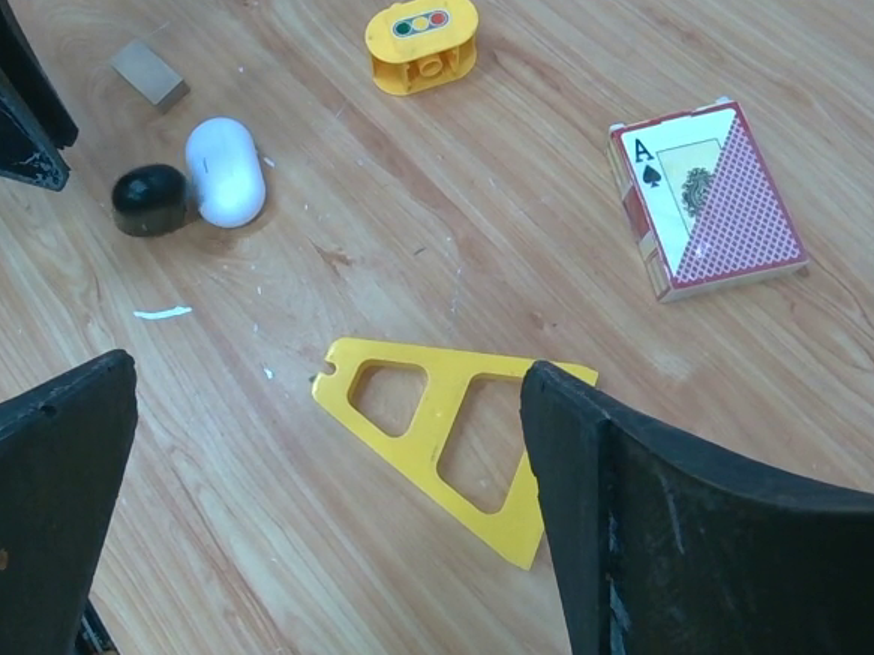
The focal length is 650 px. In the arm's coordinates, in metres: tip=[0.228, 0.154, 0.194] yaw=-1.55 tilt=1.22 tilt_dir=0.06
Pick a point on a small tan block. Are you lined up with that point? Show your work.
Small tan block: pixel (150, 74)
Spot straight below the gripper: (381, 447)
Gap right in the image ≈ -0.139 m
Gap up in the image ≈ 0.227 m
Image right, in the arm's axes = (cos(yaw), sin(yaw)) = (cos(-1.55), sin(-1.55)) = (0.021, -1.000)
Image up, in the arm's axes = (-sin(yaw), cos(yaw)) = (1.000, 0.021)
Move = gap right × image right + gap up × image up = -0.139 × (0.021, -1.000) + 0.227 × (1.000, 0.021) = (0.224, 0.144) m
Goal = tip + move = (0.228, 0.154) + (0.224, 0.144) = (0.452, 0.298) m
Length of the move = √(0.224² + 0.144²) = 0.266 m
Lined up (within 0.02 m)? 0.266 ≥ 0.02, so no
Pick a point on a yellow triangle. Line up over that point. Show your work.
Yellow triangle: pixel (439, 435)
Spot straight below the gripper: (381, 447)
Gap right in the image ≈ 0.027 m
Gap up in the image ≈ 0.005 m
Image right, in the arm's axes = (cos(yaw), sin(yaw)) = (cos(-1.55), sin(-1.55)) = (0.021, -1.000)
Image up, in the arm's axes = (-sin(yaw), cos(yaw)) = (1.000, 0.021)
Move = gap right × image right + gap up × image up = 0.027 × (0.021, -1.000) + 0.005 × (1.000, 0.021) = (0.006, -0.027) m
Goal = tip + move = (0.228, 0.154) + (0.006, -0.027) = (0.234, 0.127) m
Length of the move = √(0.006² + (-0.027)²) = 0.028 m
Lined up already (within 0.02 m)? 0.028 ≥ 0.02, so no
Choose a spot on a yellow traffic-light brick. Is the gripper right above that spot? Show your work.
Yellow traffic-light brick: pixel (423, 41)
Spot straight below the gripper: (381, 447)
Gap right in the image ≈ 0.027 m
Gap up in the image ≈ 0.214 m
Image right, in the arm's axes = (cos(yaw), sin(yaw)) = (cos(-1.55), sin(-1.55)) = (0.021, -1.000)
Image up, in the arm's axes = (-sin(yaw), cos(yaw)) = (1.000, 0.021)
Move = gap right × image right + gap up × image up = 0.027 × (0.021, -1.000) + 0.214 × (1.000, 0.021) = (0.215, -0.023) m
Goal = tip + move = (0.228, 0.154) + (0.215, -0.023) = (0.443, 0.131) m
Length of the move = √(0.215² + (-0.023)²) = 0.216 m
Lined up (within 0.02 m)? 0.216 ≥ 0.02, so no
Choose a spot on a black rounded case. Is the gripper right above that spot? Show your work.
Black rounded case: pixel (150, 201)
Spot straight below the gripper: (381, 447)
Gap right in the image ≈ -0.118 m
Gap up in the image ≈ 0.126 m
Image right, in the arm's axes = (cos(yaw), sin(yaw)) = (cos(-1.55), sin(-1.55)) = (0.021, -1.000)
Image up, in the arm's axes = (-sin(yaw), cos(yaw)) = (1.000, 0.021)
Move = gap right × image right + gap up × image up = -0.118 × (0.021, -1.000) + 0.126 × (1.000, 0.021) = (0.124, 0.121) m
Goal = tip + move = (0.228, 0.154) + (0.124, 0.121) = (0.352, 0.275) m
Length of the move = √(0.124² + 0.121²) = 0.173 m
Lined up (within 0.02 m)? 0.173 ≥ 0.02, so no
